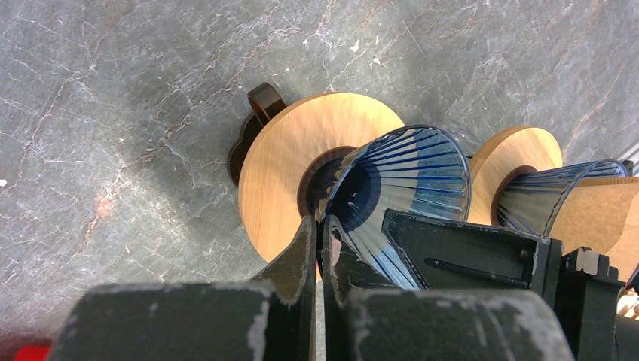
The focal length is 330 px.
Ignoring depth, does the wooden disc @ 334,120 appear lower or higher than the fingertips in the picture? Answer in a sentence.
The wooden disc @ 334,120 is higher in the picture.
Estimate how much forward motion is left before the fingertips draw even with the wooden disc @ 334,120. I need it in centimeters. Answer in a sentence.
The approach-axis offset between the TCP and the wooden disc @ 334,120 is 6.2 cm.
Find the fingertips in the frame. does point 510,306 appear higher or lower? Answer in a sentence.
In the frame, point 510,306 appears lower than the fingertips.
